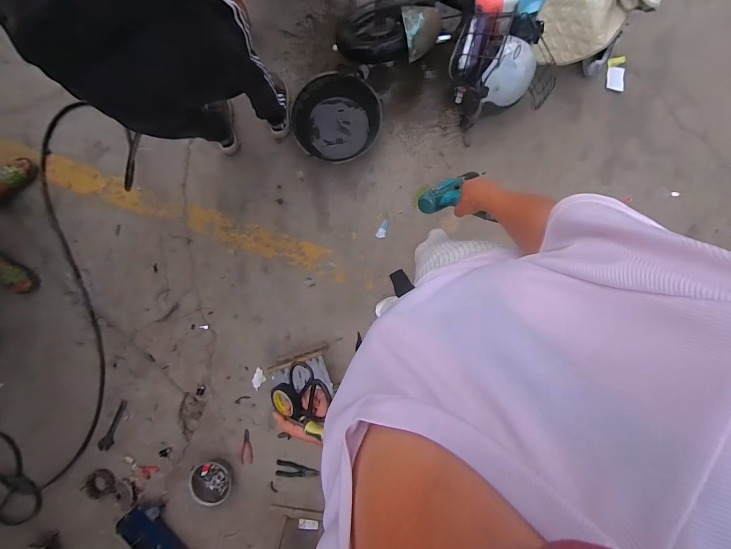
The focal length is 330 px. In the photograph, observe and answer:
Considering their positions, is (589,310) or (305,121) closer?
(589,310)

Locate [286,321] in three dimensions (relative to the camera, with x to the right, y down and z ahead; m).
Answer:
(-0.349, 0.206, 1.447)

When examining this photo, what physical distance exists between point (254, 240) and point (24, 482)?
1177mm

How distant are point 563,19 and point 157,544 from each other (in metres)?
2.416

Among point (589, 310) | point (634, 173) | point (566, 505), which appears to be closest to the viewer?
point (566, 505)

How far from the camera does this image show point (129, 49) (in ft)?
2.573

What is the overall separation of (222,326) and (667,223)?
78.28 inches

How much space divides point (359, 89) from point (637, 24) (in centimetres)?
117.8

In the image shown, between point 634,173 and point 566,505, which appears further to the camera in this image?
point 634,173

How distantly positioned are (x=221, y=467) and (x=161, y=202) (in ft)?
3.924

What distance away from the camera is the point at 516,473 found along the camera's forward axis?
151 mm

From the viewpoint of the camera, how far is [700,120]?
141.2 centimetres

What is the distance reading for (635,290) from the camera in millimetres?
158

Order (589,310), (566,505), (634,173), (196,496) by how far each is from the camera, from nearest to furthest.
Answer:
(566,505), (589,310), (196,496), (634,173)

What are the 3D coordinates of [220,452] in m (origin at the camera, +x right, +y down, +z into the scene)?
(-0.615, 0.751, 1.395)

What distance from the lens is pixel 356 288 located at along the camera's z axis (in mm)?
1475

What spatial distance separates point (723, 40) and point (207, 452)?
2.740 metres

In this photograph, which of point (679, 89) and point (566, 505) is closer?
point (566, 505)

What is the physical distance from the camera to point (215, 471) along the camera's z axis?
130.9 cm

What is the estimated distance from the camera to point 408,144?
1449 millimetres

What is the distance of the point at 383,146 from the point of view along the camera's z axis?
143.5 cm

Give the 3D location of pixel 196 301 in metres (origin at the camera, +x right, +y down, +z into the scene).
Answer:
(-0.744, 0.117, 1.450)

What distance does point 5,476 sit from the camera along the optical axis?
1.122 metres
